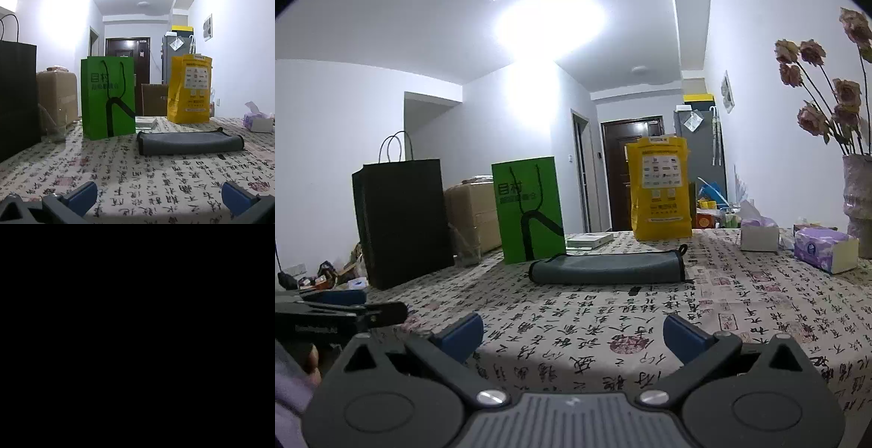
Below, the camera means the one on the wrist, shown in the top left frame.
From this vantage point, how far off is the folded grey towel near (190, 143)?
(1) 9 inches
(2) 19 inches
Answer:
(2) 19 inches
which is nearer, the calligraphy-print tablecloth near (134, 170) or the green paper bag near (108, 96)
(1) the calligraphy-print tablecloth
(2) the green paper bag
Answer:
(1) the calligraphy-print tablecloth
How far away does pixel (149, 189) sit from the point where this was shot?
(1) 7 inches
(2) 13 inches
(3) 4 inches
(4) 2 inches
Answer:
(2) 13 inches
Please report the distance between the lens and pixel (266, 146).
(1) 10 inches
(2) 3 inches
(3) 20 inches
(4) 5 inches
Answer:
(3) 20 inches
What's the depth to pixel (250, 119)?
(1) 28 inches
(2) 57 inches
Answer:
(1) 28 inches
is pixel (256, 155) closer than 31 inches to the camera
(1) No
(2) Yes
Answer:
(2) Yes
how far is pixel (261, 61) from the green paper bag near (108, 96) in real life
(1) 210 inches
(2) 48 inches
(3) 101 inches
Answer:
(2) 48 inches
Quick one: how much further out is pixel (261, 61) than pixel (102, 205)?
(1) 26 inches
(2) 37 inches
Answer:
(2) 37 inches
